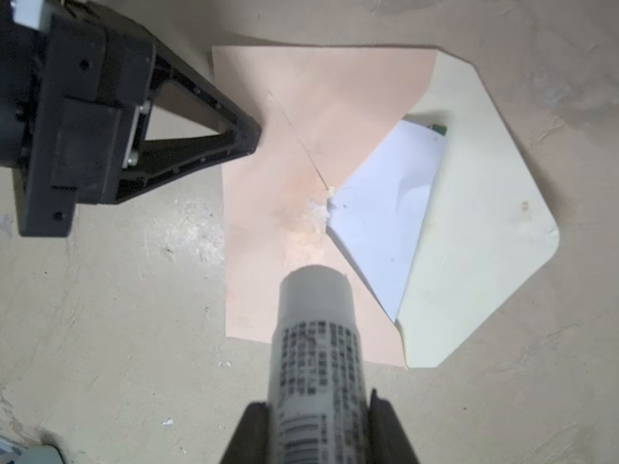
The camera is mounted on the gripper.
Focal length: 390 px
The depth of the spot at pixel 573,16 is 6.6 inches.
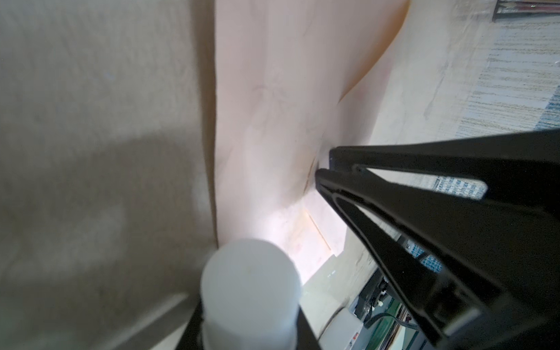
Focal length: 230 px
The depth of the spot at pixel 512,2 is 12.8 inches.
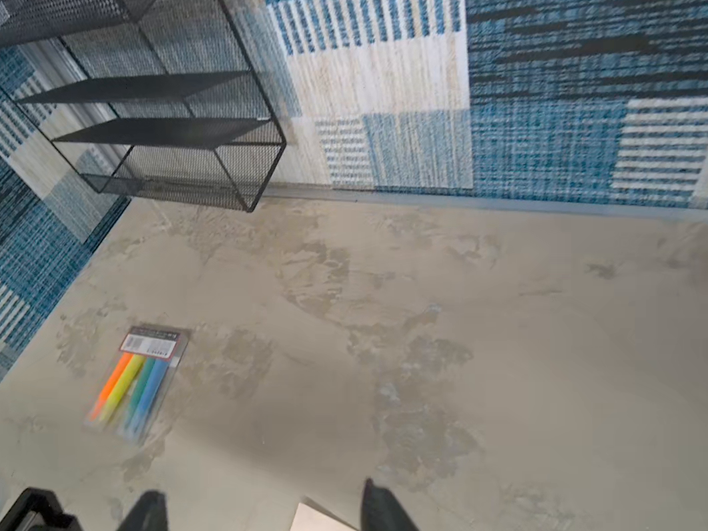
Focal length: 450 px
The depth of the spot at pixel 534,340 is 18.7 inches.
